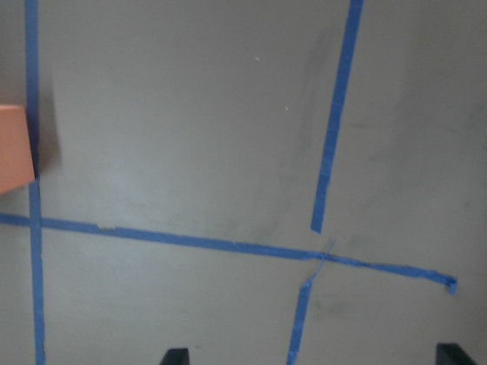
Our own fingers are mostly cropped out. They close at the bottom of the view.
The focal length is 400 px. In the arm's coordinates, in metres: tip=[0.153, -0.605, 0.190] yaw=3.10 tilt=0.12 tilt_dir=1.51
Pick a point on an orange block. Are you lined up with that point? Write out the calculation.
Orange block: pixel (16, 162)
Where the gripper would land: (295, 226)
Error right in the image ≈ -0.220 m
Error up in the image ≈ 0.062 m
Image right, in the arm's axes = (cos(yaw), sin(yaw)) = (cos(3.10), sin(3.10)) = (-0.999, 0.042)
Image up, in the arm's axes = (-sin(yaw), cos(yaw)) = (-0.042, -0.999)
Move = error right × image right + error up × image up = -0.220 × (-0.999, 0.042) + 0.062 × (-0.042, -0.999) = (0.217, -0.071) m
New position = tip + move = (0.153, -0.605) + (0.217, -0.071) = (0.370, -0.676) m
Length of the move = √(0.217² + (-0.071)²) = 0.228 m
Lined up (within 0.02 m)? 0.228 ≥ 0.02, so no
